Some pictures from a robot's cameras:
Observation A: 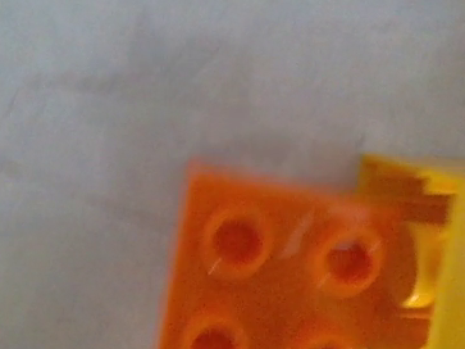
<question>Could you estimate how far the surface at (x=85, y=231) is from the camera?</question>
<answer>8.8cm</answer>
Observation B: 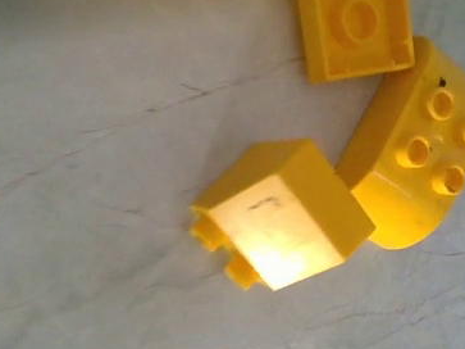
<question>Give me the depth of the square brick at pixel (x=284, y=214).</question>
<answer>12.9cm</answer>
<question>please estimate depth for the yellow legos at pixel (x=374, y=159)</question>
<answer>15.2cm</answer>
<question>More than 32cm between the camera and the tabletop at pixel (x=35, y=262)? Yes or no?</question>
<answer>no</answer>
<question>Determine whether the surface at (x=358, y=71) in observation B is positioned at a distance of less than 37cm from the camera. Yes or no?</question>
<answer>yes</answer>
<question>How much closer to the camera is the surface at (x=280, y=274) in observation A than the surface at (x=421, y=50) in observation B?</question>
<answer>8.6cm</answer>
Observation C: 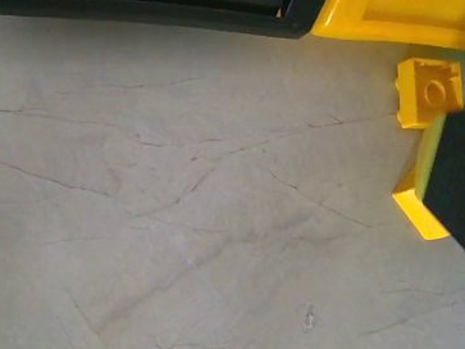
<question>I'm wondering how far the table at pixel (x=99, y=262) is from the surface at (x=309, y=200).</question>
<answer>9.8cm</answer>
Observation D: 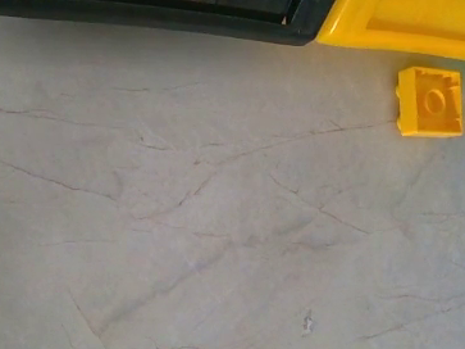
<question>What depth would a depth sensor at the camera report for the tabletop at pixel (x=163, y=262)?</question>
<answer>19.6cm</answer>
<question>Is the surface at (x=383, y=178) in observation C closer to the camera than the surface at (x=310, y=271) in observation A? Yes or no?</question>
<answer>no</answer>
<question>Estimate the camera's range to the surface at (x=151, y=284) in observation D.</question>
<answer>19.3cm</answer>
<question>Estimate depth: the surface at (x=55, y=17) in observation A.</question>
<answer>8.3cm</answer>
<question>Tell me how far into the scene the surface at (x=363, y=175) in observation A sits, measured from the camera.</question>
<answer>9.2cm</answer>
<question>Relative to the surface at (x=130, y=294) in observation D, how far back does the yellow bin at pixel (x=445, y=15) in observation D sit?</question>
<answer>3.0cm</answer>
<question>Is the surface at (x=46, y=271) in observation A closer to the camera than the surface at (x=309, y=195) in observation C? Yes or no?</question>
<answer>yes</answer>
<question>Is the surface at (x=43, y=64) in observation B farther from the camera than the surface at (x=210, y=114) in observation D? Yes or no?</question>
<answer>no</answer>
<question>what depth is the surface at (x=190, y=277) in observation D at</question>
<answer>20.1cm</answer>
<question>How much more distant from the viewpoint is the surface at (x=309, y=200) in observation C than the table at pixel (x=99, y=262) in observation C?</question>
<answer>4.6cm</answer>
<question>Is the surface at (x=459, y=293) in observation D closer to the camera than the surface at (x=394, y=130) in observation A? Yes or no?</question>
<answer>no</answer>
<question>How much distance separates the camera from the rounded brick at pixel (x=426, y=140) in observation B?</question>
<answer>15.2cm</answer>
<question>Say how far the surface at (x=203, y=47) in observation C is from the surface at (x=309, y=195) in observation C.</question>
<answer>7.9cm</answer>
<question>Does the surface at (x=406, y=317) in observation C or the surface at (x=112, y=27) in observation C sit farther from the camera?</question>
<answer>the surface at (x=406, y=317) in observation C</answer>
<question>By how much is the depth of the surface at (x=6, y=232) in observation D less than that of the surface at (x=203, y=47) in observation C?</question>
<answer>4.3cm</answer>
